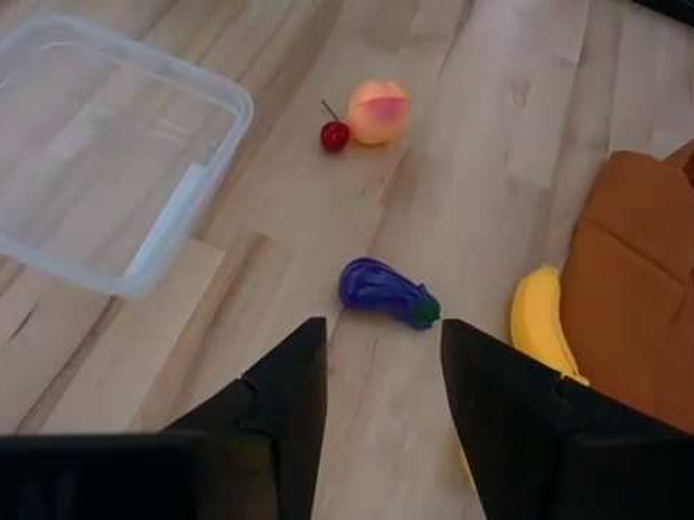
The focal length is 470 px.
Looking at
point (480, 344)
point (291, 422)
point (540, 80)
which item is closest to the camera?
point (291, 422)

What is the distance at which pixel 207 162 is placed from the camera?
1.198 ft

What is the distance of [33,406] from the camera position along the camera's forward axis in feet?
0.889

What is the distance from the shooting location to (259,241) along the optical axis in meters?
0.344

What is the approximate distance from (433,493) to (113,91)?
15.07 inches

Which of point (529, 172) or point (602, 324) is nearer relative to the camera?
point (602, 324)

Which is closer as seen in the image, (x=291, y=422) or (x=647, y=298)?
(x=291, y=422)

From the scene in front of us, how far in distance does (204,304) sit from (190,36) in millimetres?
254

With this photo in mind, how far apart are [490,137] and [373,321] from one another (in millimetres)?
220

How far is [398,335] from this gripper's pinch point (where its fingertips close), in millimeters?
230

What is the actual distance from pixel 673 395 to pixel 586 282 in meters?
0.105

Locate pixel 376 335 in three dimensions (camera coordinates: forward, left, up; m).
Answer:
(0.332, -0.021, -0.054)

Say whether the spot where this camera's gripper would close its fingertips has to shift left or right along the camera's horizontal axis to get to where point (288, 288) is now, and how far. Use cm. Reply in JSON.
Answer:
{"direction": "left", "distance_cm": 5.1}

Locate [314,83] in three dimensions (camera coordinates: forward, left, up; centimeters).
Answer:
(42.2, 2.9, 15.9)

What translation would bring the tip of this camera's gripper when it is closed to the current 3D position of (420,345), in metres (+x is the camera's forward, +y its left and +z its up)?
(0.226, -0.043, -0.041)

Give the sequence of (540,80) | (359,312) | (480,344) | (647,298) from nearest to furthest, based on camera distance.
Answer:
(480,344), (359,312), (647,298), (540,80)

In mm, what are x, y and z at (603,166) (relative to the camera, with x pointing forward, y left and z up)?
(459, -252, 91)

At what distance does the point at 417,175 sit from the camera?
400 millimetres

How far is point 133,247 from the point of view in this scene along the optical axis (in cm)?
32.4

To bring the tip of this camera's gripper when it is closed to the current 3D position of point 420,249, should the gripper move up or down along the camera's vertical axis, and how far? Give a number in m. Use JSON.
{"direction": "up", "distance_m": 0.029}

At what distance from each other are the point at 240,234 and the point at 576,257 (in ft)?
0.893

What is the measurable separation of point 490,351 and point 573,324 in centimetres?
31.0

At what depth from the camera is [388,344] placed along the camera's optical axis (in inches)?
13.01

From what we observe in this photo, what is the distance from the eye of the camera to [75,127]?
0.355 m

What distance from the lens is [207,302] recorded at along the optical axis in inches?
12.50

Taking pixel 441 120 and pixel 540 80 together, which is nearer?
pixel 441 120

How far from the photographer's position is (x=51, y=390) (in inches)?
10.87
